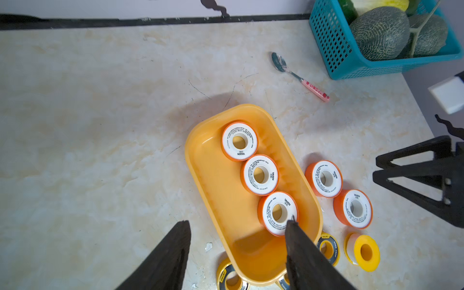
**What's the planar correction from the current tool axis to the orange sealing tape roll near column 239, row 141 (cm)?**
You'd move 1.2 cm to the right and 6.2 cm down.

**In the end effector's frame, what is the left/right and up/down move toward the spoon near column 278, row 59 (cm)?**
Aligning the claw with the spoon near column 278, row 59 in the gripper's frame takes 10.6 cm to the right and 7.2 cm up.

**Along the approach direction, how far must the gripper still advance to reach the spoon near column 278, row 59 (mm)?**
Estimated 363 mm.

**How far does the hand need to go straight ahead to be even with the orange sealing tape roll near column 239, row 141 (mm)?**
Roughly 226 mm.

